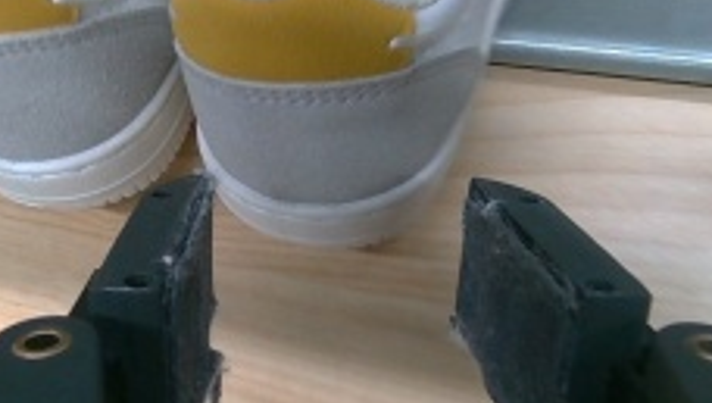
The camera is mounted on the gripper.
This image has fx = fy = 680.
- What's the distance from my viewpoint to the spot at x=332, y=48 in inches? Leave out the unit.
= 4.6
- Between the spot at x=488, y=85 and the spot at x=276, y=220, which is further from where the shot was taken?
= spot at x=488, y=85
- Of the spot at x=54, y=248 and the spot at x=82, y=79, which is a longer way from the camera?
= spot at x=54, y=248
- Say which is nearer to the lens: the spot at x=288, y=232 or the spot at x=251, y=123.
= spot at x=251, y=123
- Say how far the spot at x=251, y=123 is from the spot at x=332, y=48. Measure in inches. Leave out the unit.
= 0.9
